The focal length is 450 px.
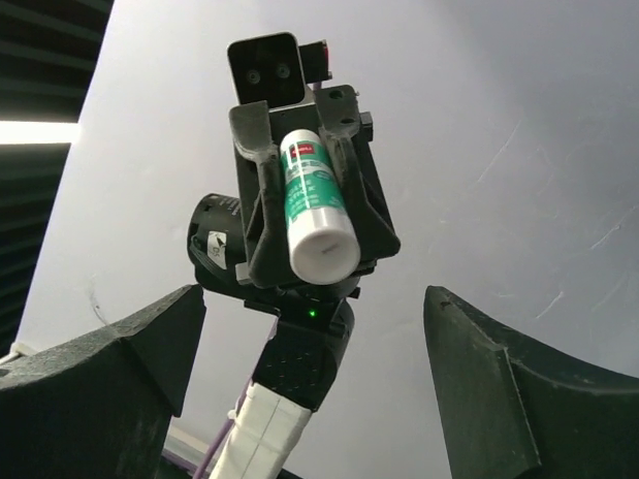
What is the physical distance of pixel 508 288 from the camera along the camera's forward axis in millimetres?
660

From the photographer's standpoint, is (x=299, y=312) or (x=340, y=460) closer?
(x=299, y=312)

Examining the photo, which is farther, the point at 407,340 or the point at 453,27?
the point at 407,340

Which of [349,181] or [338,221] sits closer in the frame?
[338,221]

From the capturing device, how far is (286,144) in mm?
173

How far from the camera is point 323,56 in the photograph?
0.28 metres

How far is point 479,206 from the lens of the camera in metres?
0.64

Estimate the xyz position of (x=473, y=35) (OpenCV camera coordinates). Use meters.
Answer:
(0.206, -0.272, 0.590)

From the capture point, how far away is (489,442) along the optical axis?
87mm

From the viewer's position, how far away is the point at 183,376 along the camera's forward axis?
0.429 ft

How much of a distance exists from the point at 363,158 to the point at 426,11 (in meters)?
0.47

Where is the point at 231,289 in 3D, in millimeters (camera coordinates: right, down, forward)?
(-64, 37, 332)

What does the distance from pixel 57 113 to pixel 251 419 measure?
2399 mm

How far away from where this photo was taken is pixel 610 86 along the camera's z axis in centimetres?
57.0

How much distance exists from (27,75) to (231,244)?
2233 millimetres

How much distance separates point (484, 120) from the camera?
2.006ft

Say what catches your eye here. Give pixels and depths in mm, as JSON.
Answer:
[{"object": "glue stick", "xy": [314, 201], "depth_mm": 132}]

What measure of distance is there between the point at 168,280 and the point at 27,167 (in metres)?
1.92
